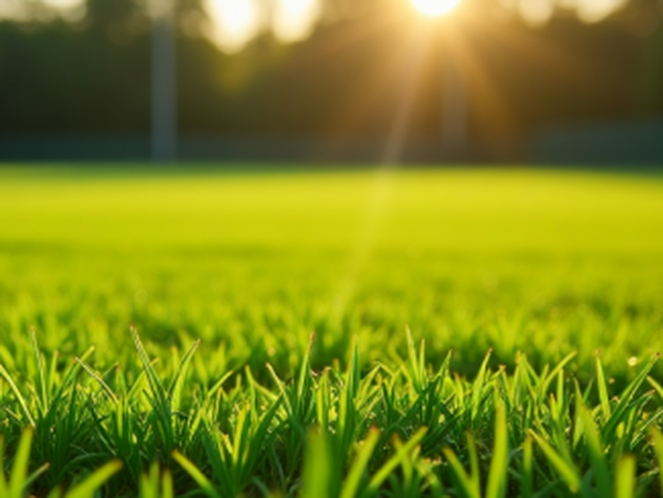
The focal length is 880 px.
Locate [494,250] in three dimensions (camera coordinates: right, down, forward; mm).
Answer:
(916, 7, 5390)

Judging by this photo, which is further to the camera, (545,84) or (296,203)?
(545,84)

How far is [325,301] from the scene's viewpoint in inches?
112

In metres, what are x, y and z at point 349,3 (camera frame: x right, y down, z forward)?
(0.81, -13.16, 48.44)

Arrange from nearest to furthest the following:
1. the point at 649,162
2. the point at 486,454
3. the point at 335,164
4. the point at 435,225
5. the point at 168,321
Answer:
1. the point at 486,454
2. the point at 168,321
3. the point at 435,225
4. the point at 649,162
5. the point at 335,164

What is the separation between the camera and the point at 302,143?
45902mm

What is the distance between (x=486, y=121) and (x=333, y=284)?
46334 mm

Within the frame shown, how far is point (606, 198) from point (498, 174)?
1644 centimetres

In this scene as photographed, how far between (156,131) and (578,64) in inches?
822

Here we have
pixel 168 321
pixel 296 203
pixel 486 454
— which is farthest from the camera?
pixel 296 203

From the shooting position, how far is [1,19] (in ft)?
177

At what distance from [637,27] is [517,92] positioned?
242 inches

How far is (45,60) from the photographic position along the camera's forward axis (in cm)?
4849

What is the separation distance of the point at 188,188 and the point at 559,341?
1429 centimetres

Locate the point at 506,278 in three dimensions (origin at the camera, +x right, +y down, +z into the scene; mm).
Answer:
(700, 123, 3834)

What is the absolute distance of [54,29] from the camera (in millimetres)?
49057

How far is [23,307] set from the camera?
2.33 m

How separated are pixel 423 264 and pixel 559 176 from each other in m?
23.5

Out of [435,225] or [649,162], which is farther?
[649,162]

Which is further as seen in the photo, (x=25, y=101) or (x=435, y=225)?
(x=25, y=101)

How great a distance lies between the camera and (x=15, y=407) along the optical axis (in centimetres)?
133

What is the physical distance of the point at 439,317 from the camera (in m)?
2.66

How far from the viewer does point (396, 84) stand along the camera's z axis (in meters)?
47.7
